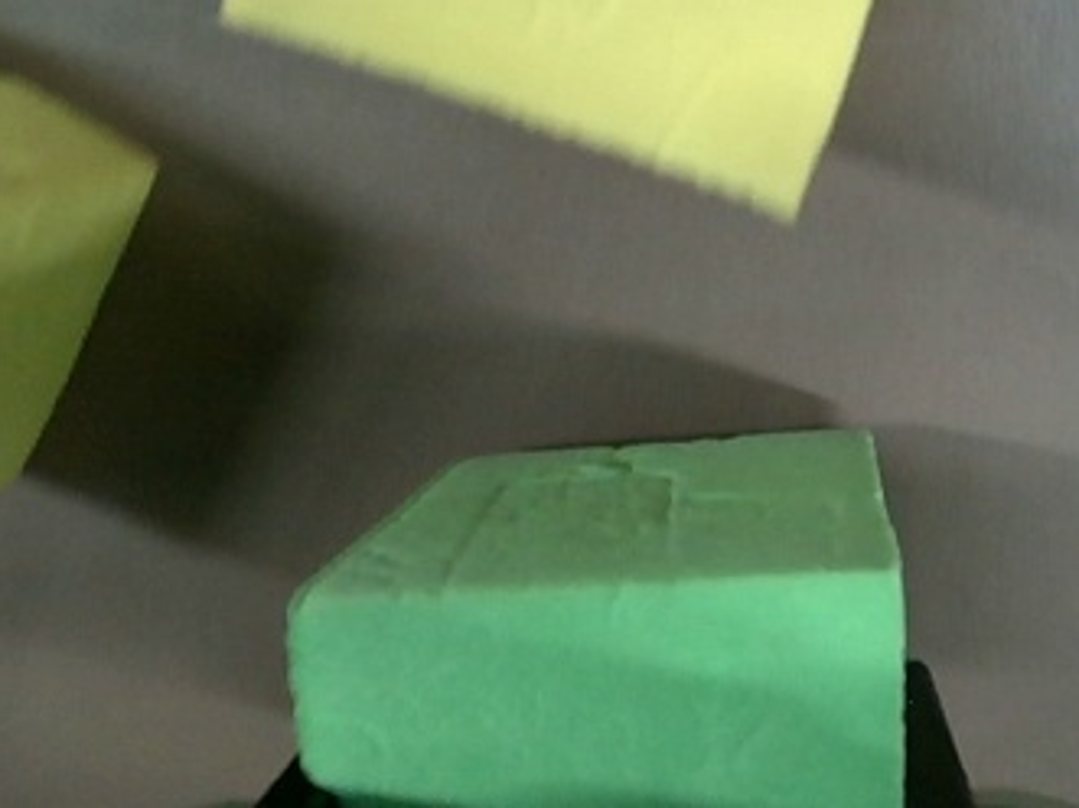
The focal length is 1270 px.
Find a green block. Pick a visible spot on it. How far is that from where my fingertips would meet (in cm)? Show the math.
Where the fingertips would meet: at (641, 712), depth ≈ 16.4 cm
Green block: at (598, 685), depth ≈ 11.8 cm
Ahead = object depth − fingertip depth = 11.8 − 16.4 = -4.6 cm
Right of the fingertips ≈ -0.1 cm
Down from the fingertips ≈ -1.9 cm
Distance = √(ahead² + right² + down²) = √((-4.6)² + (-0.1)² + (-1.9)²) = 5.0 cm
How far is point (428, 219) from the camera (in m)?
0.186
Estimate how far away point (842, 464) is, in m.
0.158
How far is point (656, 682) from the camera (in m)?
0.117
